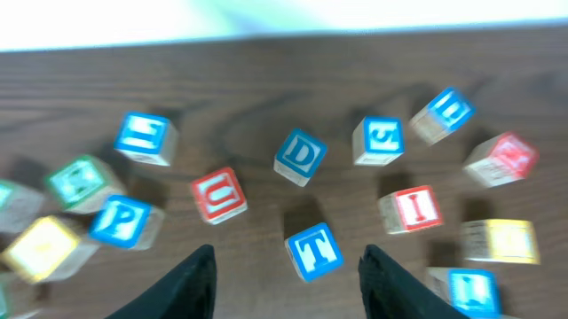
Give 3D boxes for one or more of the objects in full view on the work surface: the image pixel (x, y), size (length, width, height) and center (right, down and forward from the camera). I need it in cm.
1. green letter block: [82, 185]; [3.5, 3.4, 2.8]; [-13.8, 2.0, 20.6] cm
2. yellow letter block: [500, 240]; [3.6, 2.9, 3.1]; [16.0, 6.2, 21.6] cm
3. red letter block: [412, 209]; [3.3, 2.9, 3.0]; [9.2, 3.9, 21.7] cm
4. blue letter block: [142, 137]; [3.5, 3.3, 2.7]; [-10.2, -1.3, 22.0] cm
5. blue letter block: [301, 154]; [3.3, 3.0, 2.8]; [1.1, 0.1, 22.4] cm
6. blue letter block: [376, 141]; [3.4, 3.2, 3.1]; [7.2, -1.2, 23.1] cm
7. red letter block: [504, 159]; [3.5, 3.5, 3.1]; [17.4, 0.1, 23.4] cm
8. blue letter block: [450, 110]; [3.7, 3.0, 3.1]; [13.0, -3.4, 24.2] cm

